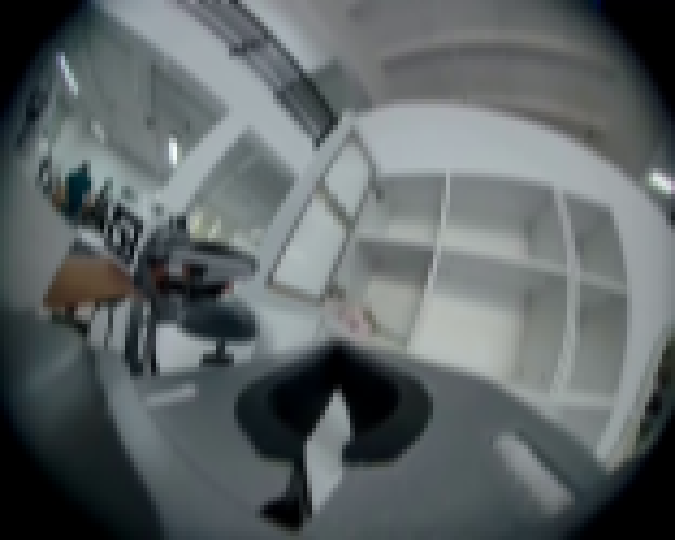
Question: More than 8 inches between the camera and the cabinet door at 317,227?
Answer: yes

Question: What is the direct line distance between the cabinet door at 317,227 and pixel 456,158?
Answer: That's roughly 36.0 inches.

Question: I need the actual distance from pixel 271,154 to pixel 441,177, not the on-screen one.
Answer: Around 60.2 inches.

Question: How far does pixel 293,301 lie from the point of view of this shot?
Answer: About 15.5 inches from the camera.

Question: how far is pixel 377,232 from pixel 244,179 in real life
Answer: Approximately 91.7 inches.

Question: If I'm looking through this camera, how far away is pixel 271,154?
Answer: 51.0 inches from the camera.

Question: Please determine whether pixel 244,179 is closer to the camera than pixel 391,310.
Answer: no

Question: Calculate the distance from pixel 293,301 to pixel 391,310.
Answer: It's about 16.1 inches.

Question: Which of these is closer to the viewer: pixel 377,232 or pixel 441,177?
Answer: Pixel 441,177 is closer.

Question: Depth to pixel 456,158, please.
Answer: Maybe 26.3 inches.

